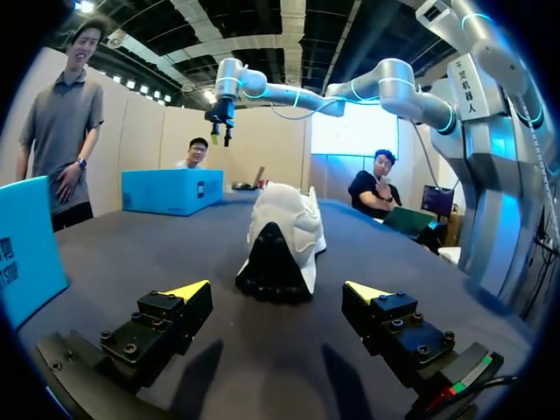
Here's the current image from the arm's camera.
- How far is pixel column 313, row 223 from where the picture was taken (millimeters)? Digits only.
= 202
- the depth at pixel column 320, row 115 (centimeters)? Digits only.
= 199.2
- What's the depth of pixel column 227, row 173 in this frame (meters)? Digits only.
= 2.656
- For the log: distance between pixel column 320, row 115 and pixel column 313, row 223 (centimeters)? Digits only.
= 220.9
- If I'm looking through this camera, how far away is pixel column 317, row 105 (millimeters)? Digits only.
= 721
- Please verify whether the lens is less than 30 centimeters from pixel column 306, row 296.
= Yes.
